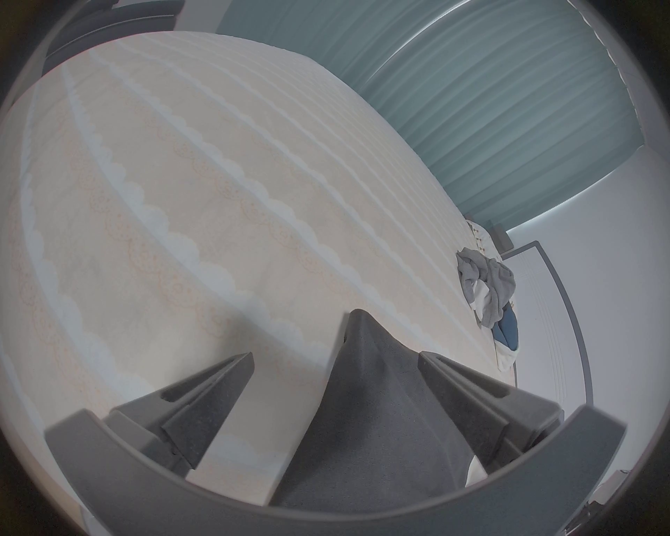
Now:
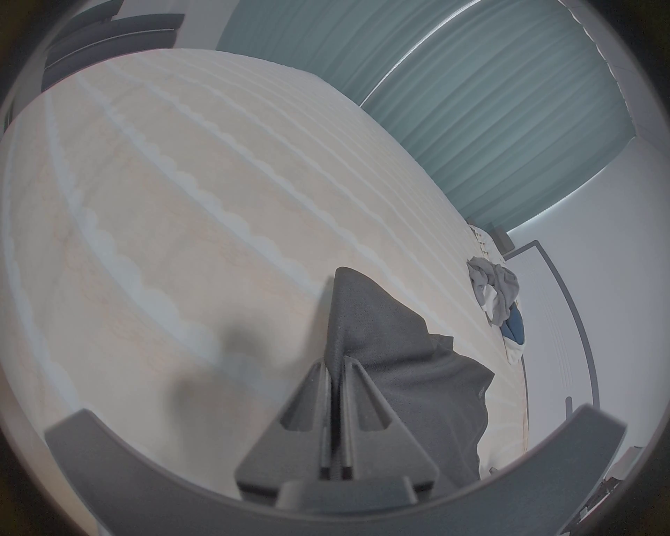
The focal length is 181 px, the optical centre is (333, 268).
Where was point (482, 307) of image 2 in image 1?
[470, 305]
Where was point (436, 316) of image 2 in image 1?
[393, 308]
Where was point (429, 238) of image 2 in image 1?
[404, 216]
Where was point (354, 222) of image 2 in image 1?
[274, 174]
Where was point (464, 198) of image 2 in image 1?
[463, 193]
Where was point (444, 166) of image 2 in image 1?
[443, 158]
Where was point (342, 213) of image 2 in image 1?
[260, 164]
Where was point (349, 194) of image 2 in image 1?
[283, 148]
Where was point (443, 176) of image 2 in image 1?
[442, 168]
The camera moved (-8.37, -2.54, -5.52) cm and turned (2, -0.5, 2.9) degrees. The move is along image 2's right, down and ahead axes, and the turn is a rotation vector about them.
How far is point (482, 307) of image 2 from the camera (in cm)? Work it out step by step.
In image 1: (470, 305)
Lens distortion: too large to triangulate
Depth by eye ≈ 43.3 cm
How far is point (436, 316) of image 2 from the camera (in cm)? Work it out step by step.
In image 1: (393, 308)
Lens distortion: too large to triangulate
Depth by eye ≈ 24.1 cm
